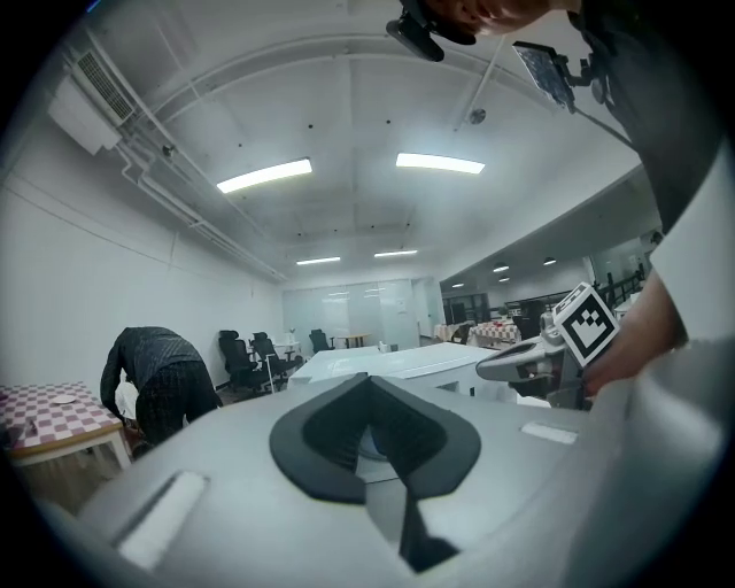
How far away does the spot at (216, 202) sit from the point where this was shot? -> 2.61m
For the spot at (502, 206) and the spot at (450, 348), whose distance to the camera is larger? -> the spot at (502, 206)
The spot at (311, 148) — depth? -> 2.22m
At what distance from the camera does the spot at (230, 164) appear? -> 2.05m
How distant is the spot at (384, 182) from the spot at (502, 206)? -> 2.48m
